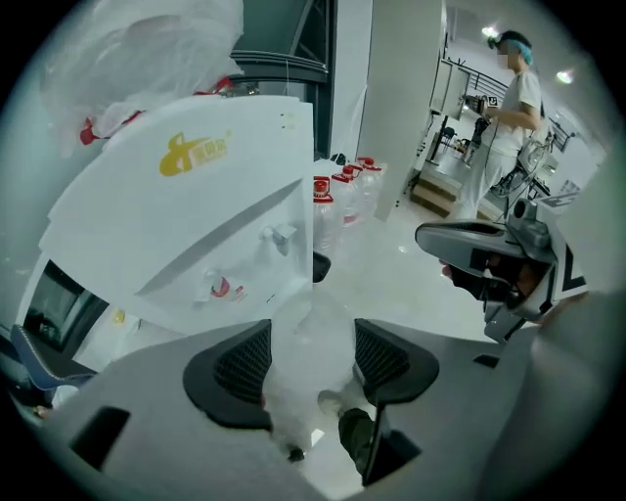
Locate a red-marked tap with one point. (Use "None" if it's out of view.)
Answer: (222, 287)
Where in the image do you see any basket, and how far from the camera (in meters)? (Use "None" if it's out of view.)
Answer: None
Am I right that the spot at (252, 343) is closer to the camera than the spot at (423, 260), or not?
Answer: Yes
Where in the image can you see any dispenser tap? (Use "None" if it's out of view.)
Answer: (281, 238)
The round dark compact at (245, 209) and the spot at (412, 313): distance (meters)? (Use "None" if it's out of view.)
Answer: None
